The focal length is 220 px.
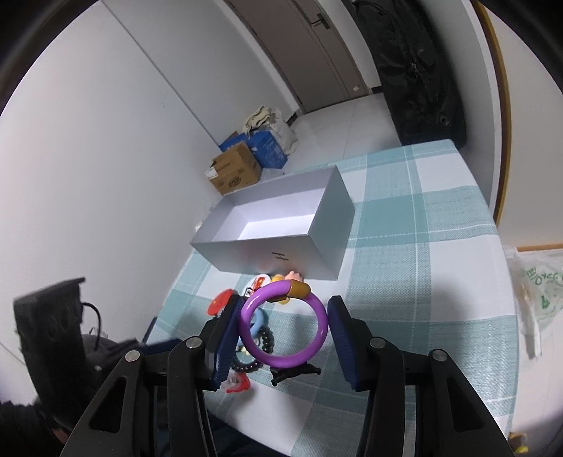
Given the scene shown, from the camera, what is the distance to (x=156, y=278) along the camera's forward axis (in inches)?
38.17

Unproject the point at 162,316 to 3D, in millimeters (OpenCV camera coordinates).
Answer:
(-202, 119, 298)

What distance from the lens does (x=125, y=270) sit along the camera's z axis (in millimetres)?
831

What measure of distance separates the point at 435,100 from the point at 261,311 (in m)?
0.457

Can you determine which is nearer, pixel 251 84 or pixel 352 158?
pixel 352 158

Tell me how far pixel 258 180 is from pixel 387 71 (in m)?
0.994

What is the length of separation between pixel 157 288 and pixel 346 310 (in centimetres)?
113.6

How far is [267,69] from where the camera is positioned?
1.868 m

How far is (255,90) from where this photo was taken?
1.701 metres

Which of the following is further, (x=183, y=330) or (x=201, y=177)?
(x=201, y=177)

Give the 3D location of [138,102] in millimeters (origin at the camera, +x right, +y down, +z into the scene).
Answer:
(-840, -804, 812)

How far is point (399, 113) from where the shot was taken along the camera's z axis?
363mm

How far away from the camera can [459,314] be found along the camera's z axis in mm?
113

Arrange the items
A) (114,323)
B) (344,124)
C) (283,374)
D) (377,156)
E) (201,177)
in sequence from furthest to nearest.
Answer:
1. (344,124)
2. (201,177)
3. (114,323)
4. (377,156)
5. (283,374)

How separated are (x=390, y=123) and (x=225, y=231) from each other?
1.473 meters

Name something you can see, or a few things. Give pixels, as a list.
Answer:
- bead bracelets (262, 339)

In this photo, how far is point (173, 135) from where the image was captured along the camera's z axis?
3.428 feet

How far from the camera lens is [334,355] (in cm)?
14.8
